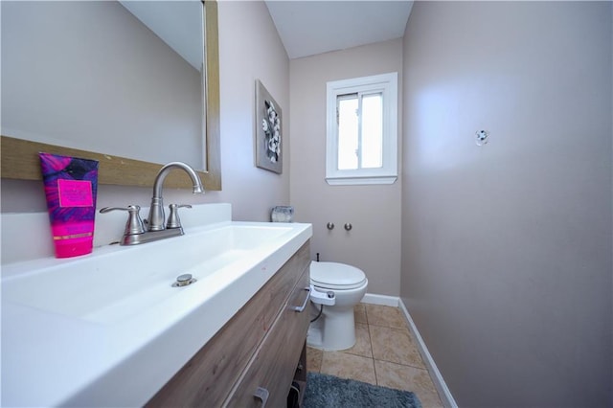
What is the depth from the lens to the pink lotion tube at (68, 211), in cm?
42.9
